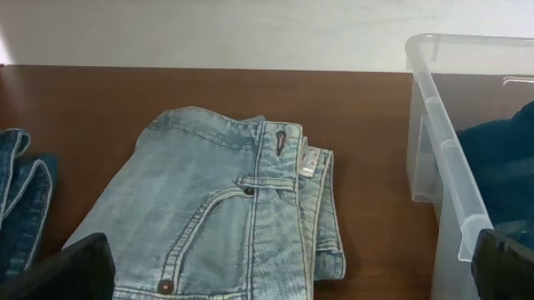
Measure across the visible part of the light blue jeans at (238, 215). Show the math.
Real size ≈ 19.8 cm
Opposite edges: (87, 215), (335, 215)
Apparent size = 335 − 87 = 248 px
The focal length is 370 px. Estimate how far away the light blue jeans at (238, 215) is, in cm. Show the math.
Depth = focal length × real size / apparent size = 370 × 19.8 / 248 = 29.5 cm
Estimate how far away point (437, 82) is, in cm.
36.6
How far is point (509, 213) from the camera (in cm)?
24.7
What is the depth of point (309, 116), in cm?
50.0
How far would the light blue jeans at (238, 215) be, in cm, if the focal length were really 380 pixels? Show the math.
Depth = focal length × real size / apparent size = 380 × 19.8 / 248 = 30.3 cm
